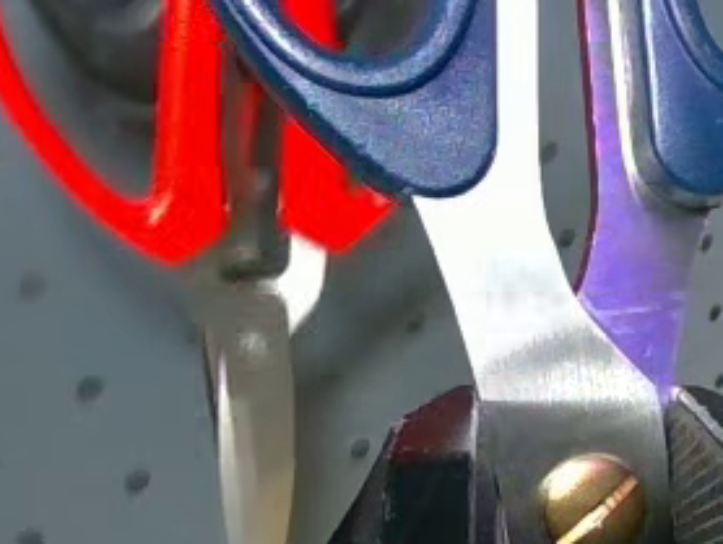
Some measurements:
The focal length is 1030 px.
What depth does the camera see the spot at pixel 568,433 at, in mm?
Along the camera's viewing axis, the spot at pixel 568,433 is 95 millimeters out.
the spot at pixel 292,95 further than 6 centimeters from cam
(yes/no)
Yes.
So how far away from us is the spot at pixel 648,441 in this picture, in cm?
Looking through the camera, the spot at pixel 648,441 is about 9.5 centimeters away.
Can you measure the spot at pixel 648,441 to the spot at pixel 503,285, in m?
Measured point to point, the spot at pixel 648,441 and the spot at pixel 503,285 are 0.020 meters apart.
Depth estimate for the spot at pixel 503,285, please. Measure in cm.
From where the picture was taken, the spot at pixel 503,285 is about 9.5 centimeters away.
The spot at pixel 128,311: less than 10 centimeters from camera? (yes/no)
No.
